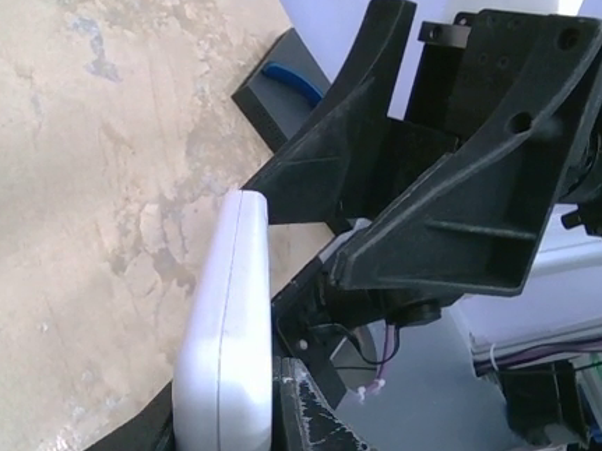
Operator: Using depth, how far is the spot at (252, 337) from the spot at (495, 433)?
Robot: Around 85.8 centimetres.
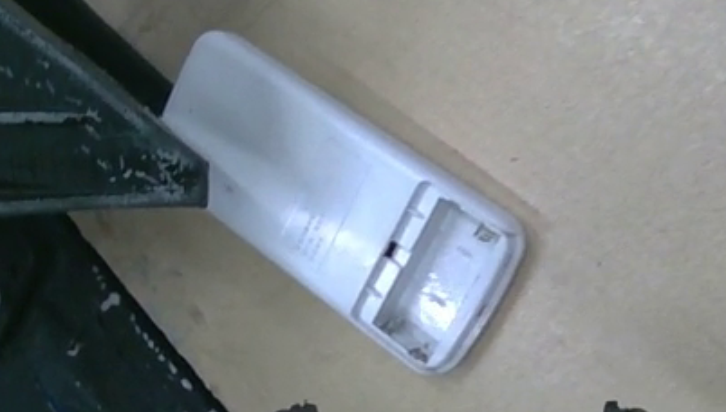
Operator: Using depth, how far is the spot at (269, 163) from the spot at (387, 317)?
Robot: Around 6.4 centimetres.
